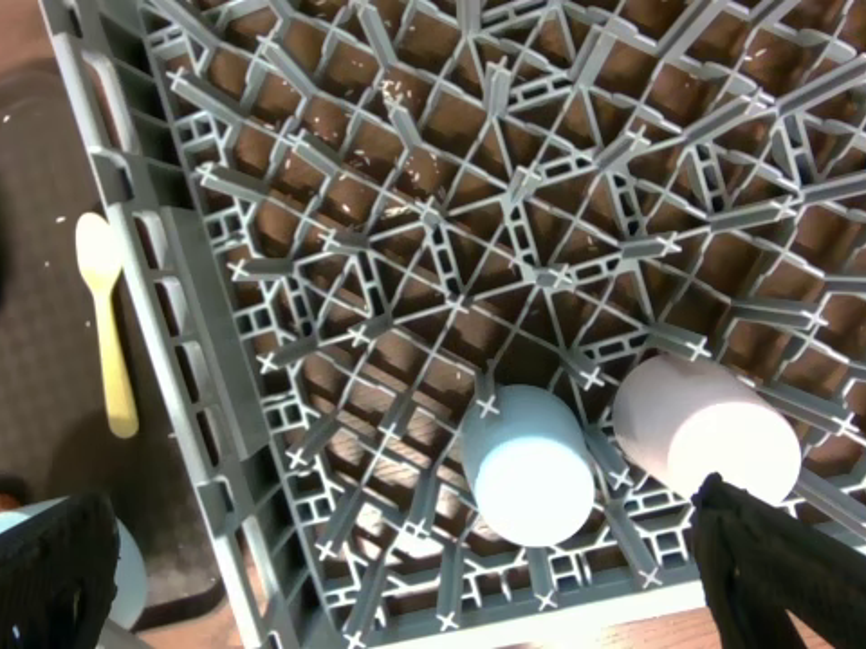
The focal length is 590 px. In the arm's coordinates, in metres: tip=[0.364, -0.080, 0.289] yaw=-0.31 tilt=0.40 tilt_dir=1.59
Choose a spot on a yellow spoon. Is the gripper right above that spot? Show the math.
Yellow spoon: at (100, 249)
Where the gripper would land: (457, 354)
Gap right in the picture ≈ -0.249 m
Gap up in the picture ≈ 0.069 m
Picture right, in the arm's axes = (cos(yaw), sin(yaw)) = (cos(-0.31), sin(-0.31)) = (0.952, -0.305)
Picture up, in the arm's axes = (-sin(yaw), cos(yaw)) = (0.305, 0.952)
Move = gap right × picture right + gap up × picture up = -0.249 × (0.952, -0.305) + 0.069 × (0.305, 0.952) = (-0.216, 0.142) m
Goal = tip + move = (0.364, -0.080) + (-0.216, 0.142) = (0.148, 0.062) m
Length of the move = √((-0.216)² + 0.142²) = 0.258 m
Lined up (within 0.02 m)? 0.258 ≥ 0.02, so no
